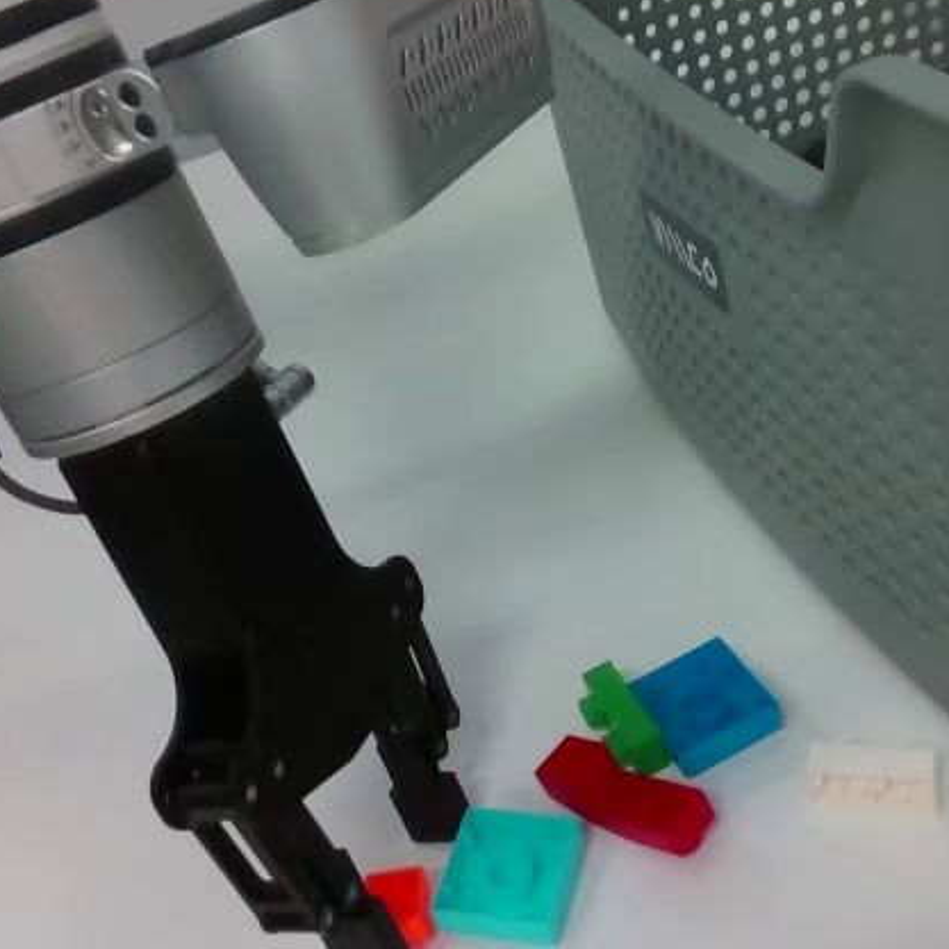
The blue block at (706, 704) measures 2.9 centimetres across.
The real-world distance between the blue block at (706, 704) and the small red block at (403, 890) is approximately 9.3 centimetres.
